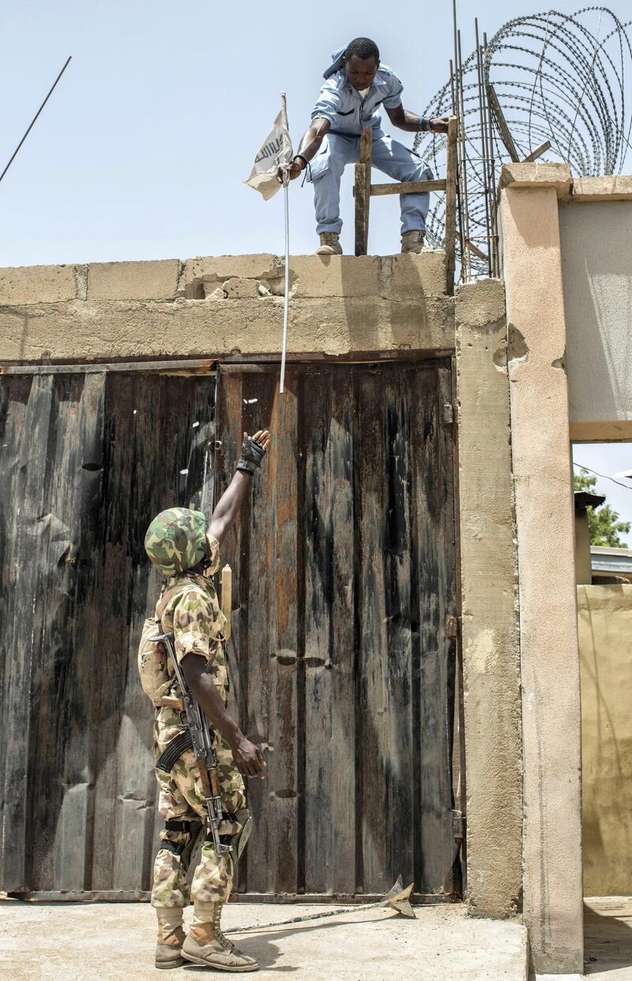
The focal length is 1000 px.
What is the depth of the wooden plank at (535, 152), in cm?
561.7
